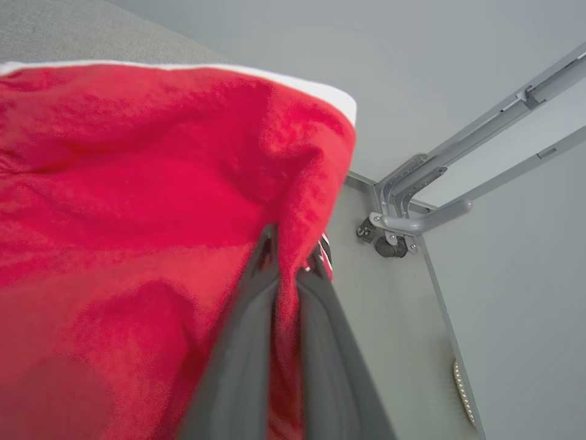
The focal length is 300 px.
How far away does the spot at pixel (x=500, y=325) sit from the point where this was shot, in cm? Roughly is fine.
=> About 63 cm
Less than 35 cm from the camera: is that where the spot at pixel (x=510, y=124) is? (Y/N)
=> N
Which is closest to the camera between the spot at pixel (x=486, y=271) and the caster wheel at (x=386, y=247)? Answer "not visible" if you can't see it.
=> The spot at pixel (x=486, y=271)
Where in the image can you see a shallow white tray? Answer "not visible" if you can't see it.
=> not visible
